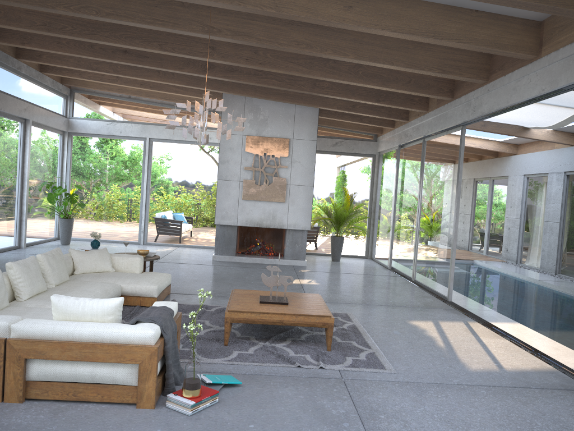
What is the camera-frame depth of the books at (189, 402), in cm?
341.2
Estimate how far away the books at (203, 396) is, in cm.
341.6
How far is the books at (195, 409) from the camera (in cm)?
340.7
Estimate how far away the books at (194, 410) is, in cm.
340.3
